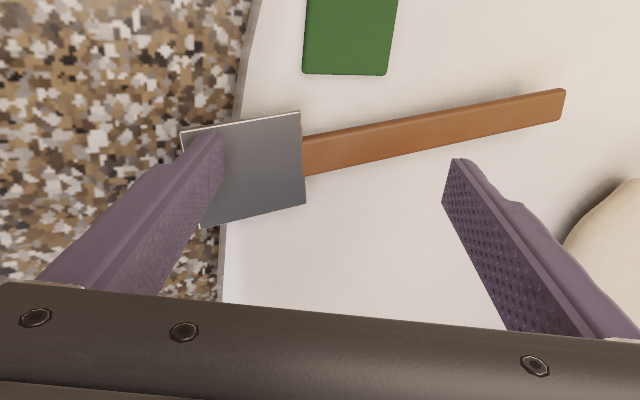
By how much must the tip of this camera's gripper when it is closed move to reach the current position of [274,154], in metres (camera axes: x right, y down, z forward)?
(-0.031, -0.008, 0.012)

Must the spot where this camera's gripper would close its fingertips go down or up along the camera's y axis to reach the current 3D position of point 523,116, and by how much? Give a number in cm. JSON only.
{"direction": "up", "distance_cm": 3.8}

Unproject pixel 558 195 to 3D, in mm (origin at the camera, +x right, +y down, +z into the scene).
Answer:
(207, -4, 376)

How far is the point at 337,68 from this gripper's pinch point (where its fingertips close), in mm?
52

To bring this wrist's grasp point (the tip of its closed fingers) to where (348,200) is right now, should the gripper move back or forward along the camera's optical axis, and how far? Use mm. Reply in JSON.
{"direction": "forward", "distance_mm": 56}

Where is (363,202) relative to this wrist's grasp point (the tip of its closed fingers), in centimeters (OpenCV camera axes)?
(2.0, 1.7, 6.2)

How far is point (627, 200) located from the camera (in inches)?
14.49

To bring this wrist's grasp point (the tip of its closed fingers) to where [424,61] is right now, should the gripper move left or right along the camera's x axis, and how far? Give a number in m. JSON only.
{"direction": "right", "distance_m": 0.051}

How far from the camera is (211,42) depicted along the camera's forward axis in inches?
8.19

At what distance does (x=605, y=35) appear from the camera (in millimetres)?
311

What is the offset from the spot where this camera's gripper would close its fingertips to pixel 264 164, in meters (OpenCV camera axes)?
(-0.036, -0.003, 0.012)

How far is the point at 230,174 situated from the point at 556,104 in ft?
0.71

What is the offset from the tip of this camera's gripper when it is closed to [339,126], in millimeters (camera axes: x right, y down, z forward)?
(3, -25, 30)

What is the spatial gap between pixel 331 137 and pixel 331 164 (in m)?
0.01

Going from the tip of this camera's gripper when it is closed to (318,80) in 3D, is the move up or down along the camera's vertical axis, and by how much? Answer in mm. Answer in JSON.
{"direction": "up", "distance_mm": 46}

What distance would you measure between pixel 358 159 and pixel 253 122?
6.4 cm

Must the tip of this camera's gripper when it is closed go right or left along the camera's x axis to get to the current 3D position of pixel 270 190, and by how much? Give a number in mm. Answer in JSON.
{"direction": "left", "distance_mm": 33}

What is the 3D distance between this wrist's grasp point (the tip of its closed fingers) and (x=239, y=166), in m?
0.05

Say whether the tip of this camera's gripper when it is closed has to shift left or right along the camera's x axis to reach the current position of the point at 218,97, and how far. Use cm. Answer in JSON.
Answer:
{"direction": "left", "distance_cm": 5.9}

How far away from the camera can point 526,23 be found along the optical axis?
269mm
